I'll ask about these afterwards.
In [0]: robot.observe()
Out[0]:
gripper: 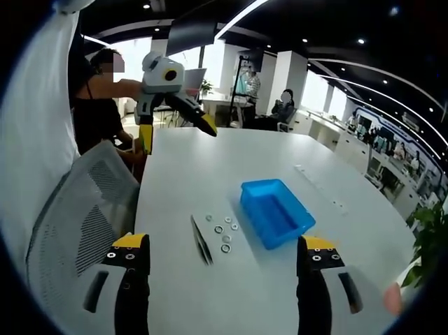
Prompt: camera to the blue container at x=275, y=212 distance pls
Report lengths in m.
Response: 0.35 metres

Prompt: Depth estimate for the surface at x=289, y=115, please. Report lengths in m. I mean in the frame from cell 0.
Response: 2.23 metres

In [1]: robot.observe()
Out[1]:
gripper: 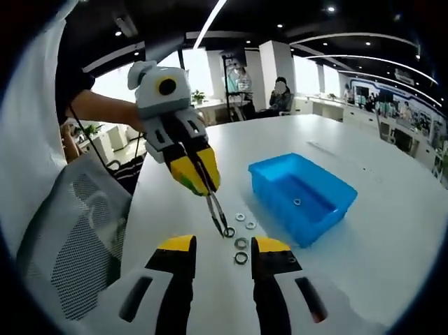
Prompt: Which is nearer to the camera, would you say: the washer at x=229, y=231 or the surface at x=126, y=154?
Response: the washer at x=229, y=231

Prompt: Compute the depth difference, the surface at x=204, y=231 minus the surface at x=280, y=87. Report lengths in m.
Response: -1.85 metres

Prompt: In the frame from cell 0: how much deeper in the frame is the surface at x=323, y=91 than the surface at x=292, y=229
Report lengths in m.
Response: 3.64 metres

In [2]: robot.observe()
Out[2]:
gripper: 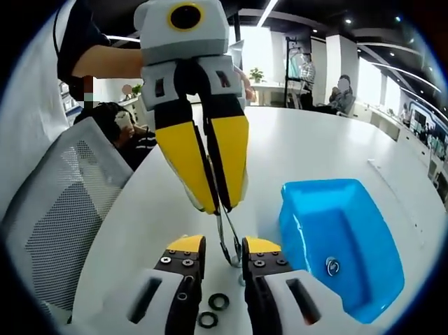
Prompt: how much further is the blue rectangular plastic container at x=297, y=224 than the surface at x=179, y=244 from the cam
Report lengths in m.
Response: 0.02 metres

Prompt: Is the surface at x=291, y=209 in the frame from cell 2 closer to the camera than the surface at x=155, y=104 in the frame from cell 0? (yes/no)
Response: yes

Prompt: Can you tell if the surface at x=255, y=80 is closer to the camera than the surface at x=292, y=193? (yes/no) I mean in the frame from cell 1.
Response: no

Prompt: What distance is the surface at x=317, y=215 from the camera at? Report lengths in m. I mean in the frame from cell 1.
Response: 0.20 metres

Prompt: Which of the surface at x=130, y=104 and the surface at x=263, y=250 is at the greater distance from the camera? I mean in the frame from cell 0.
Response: the surface at x=130, y=104

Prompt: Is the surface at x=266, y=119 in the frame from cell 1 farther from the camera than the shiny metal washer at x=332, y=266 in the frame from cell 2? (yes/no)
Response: yes

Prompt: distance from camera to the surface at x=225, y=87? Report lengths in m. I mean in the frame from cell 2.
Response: 0.09 metres

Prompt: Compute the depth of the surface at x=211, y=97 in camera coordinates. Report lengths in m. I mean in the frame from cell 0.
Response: 2.34 metres

